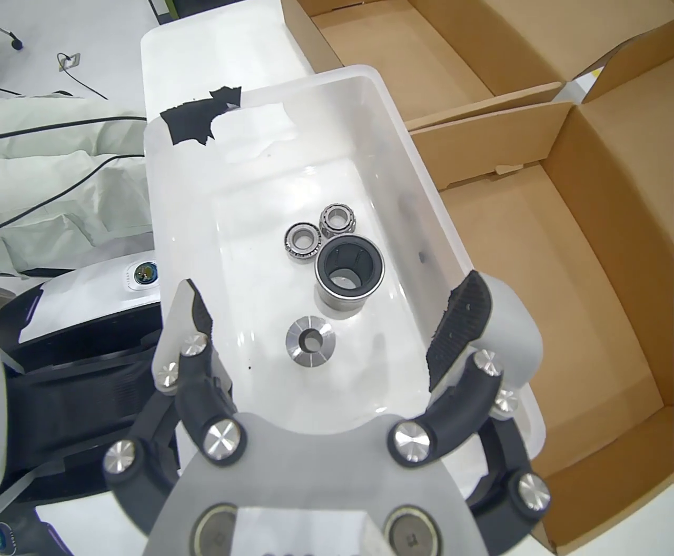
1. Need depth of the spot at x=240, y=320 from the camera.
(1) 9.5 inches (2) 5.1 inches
(1) 9.5 inches
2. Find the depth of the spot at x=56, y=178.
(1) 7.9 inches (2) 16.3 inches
(2) 16.3 inches
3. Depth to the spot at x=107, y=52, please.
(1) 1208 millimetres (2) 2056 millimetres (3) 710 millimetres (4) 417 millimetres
(1) 1208 millimetres
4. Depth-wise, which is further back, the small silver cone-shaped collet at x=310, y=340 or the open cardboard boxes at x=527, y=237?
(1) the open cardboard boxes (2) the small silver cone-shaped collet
(1) the open cardboard boxes
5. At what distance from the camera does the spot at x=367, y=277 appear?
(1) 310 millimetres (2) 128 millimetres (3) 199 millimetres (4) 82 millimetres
(3) 199 millimetres
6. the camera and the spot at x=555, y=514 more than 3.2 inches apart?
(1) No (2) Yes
(2) Yes
